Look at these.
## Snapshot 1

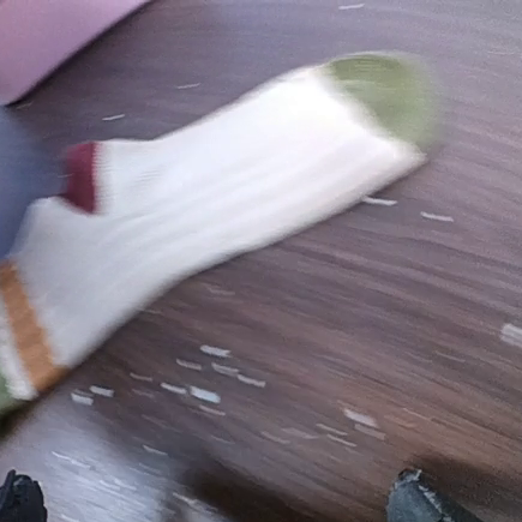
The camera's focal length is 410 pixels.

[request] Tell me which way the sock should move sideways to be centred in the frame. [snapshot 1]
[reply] right
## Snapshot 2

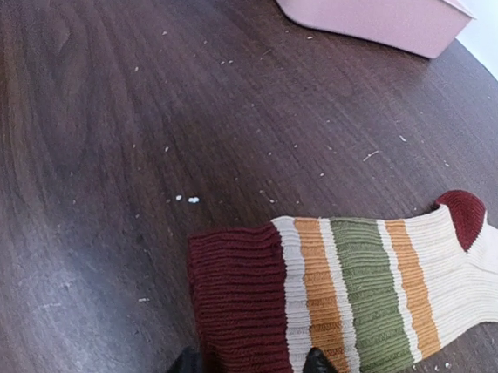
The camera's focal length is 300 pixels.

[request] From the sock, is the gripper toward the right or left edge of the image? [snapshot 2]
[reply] left
